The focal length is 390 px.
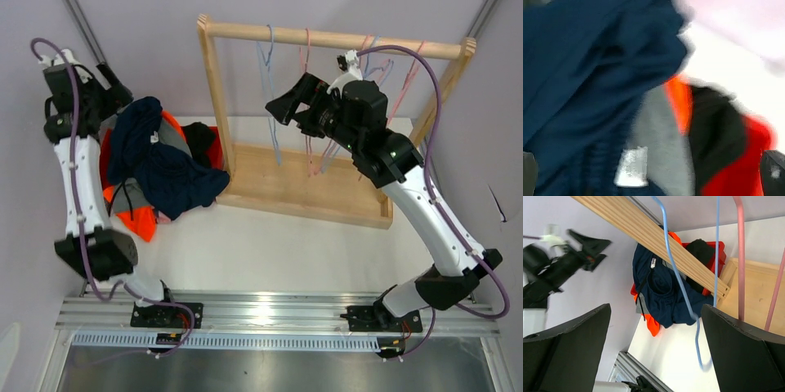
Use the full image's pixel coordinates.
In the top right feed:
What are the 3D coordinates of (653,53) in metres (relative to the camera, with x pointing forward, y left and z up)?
(0.307, 0.001, 0.034)

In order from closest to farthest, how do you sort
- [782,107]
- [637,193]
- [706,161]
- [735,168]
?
[637,193]
[706,161]
[735,168]
[782,107]

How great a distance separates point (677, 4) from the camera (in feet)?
1.05

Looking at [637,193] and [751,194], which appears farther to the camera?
[751,194]

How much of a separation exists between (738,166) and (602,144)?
29.1cm

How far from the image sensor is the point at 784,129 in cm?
61.6

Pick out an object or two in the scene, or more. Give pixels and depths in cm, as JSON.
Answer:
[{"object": "navy shorts", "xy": [599, 121], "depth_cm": 29.8}]

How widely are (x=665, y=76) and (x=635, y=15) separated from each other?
5.3 centimetres

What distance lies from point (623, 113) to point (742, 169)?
0.28 metres

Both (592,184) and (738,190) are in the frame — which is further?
(738,190)

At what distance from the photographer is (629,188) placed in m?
0.33

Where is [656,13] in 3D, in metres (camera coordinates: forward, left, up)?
(0.304, -0.002, 0.065)

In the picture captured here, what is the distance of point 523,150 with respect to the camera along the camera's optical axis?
279mm

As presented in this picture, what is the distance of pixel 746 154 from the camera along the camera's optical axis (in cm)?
52.9

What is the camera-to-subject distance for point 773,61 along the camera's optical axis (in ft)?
2.05

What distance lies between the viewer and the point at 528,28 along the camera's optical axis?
0.29 metres

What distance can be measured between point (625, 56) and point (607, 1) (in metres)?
0.04

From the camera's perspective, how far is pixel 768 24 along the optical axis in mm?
549
